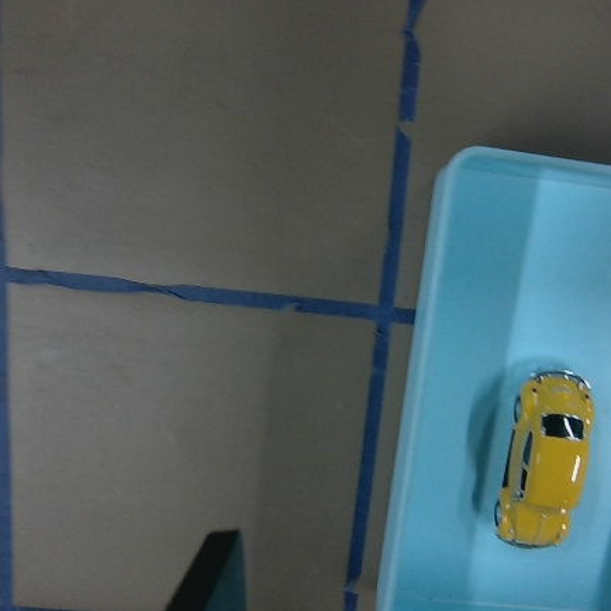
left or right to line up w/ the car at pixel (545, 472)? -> Right
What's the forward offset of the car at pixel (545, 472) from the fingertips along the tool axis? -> 23.3 centimeters
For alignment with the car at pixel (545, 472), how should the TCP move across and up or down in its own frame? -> Right by 8.4 centimeters, down by 6.9 centimeters
